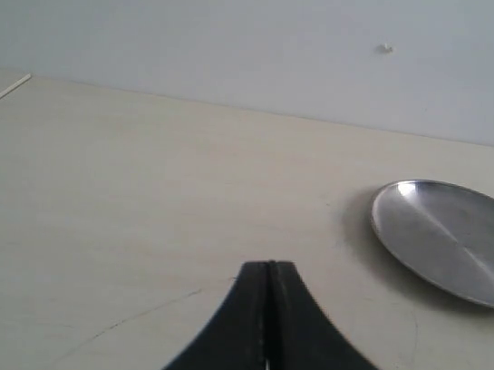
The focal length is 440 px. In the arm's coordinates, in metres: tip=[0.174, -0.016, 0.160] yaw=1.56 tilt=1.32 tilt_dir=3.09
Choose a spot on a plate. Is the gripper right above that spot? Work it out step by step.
Plate: at (466, 242)
Where the gripper would land: below the picture
Offset right in the picture ≈ 0.244 m
Offset up in the picture ≈ 0.273 m
Picture right, in the arm's axes = (cos(yaw), sin(yaw)) = (cos(1.56), sin(1.56)) = (0.011, 1.000)
Picture up, in the arm's axes = (-sin(yaw), cos(yaw)) = (-1.000, 0.011)
Move = offset right * picture right + offset up * picture up = 0.244 * (0.011, 1.000) + 0.273 * (-1.000, 0.011) = (-0.270, 0.247) m
New position = tip + move = (0.174, -0.016) + (-0.270, 0.247) = (-0.096, 0.231) m
Length of the move = sqrt((-0.270)^2 + 0.247^2) = 0.366 m
Lined up (within 0.02 m)? 0.366 >= 0.02, so no
